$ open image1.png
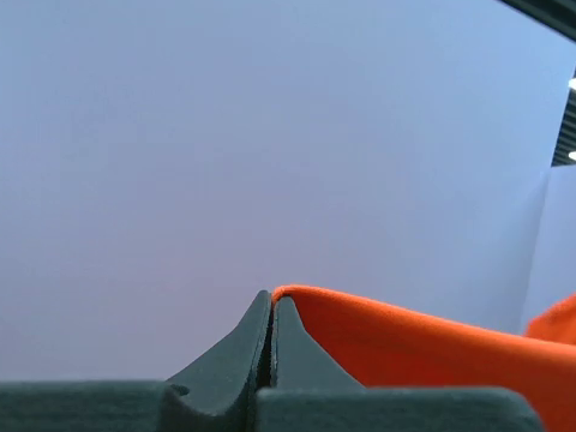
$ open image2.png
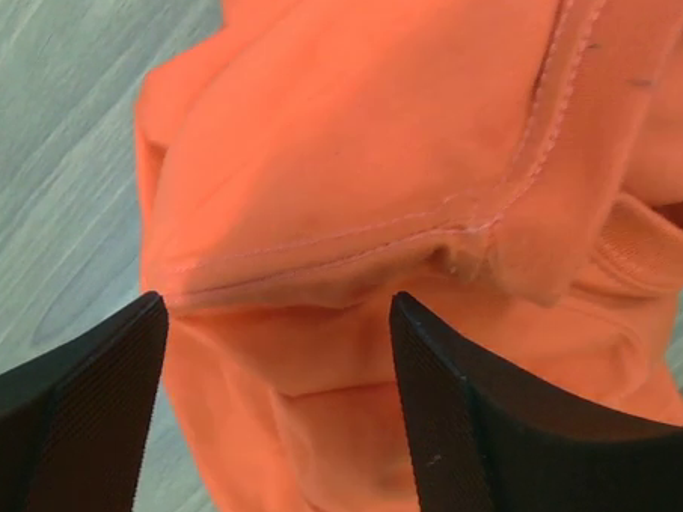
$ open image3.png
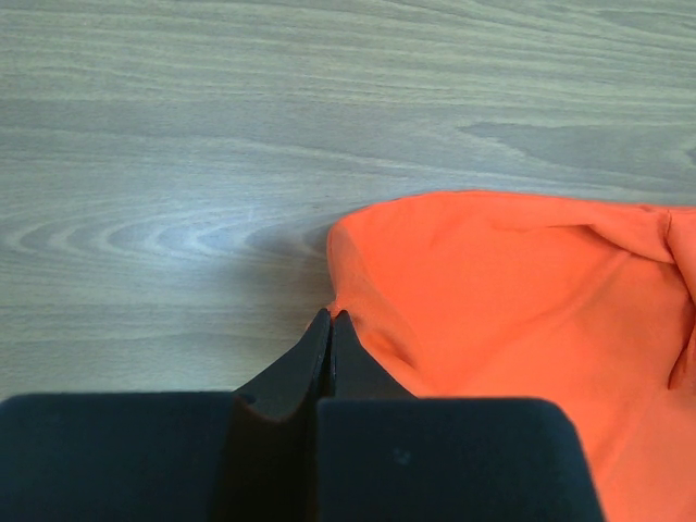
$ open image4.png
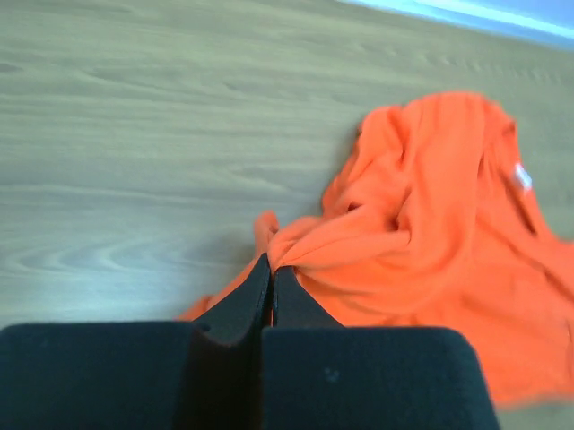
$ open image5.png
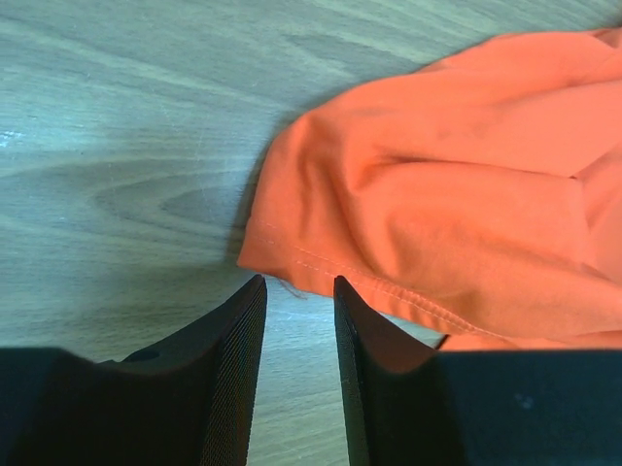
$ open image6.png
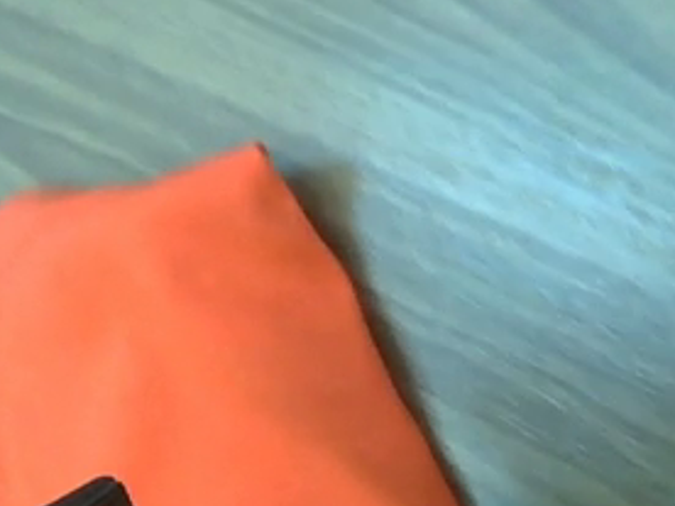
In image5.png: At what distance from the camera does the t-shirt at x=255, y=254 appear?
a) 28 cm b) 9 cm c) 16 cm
c) 16 cm
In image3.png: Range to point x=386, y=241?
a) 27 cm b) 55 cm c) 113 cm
a) 27 cm
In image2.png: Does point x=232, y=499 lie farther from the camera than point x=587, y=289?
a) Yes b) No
a) Yes
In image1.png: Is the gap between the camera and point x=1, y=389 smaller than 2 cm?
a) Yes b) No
b) No
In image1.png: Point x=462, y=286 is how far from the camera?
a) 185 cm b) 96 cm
b) 96 cm
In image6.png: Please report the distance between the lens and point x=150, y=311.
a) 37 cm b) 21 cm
b) 21 cm
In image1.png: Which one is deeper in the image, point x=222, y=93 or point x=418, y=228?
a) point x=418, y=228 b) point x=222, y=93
a) point x=418, y=228
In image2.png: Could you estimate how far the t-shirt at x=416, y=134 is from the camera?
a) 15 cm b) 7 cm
a) 15 cm
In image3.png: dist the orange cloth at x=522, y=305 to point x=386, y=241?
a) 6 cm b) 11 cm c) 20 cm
b) 11 cm
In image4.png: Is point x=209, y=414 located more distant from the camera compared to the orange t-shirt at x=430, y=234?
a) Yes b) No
b) No
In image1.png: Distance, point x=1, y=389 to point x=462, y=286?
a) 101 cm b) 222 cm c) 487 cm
a) 101 cm
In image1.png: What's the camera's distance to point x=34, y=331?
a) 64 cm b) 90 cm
a) 64 cm
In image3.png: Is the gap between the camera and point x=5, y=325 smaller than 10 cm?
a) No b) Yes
a) No
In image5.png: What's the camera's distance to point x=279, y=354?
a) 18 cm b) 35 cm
a) 18 cm
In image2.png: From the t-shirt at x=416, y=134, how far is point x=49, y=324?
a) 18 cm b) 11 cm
a) 18 cm
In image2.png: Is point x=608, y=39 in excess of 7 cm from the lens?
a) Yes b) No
a) Yes
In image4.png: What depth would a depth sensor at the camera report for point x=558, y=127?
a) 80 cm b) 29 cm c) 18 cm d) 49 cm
d) 49 cm
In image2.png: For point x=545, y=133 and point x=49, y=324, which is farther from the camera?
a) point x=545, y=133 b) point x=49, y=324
b) point x=49, y=324
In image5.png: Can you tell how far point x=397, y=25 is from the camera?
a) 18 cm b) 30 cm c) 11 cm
a) 18 cm
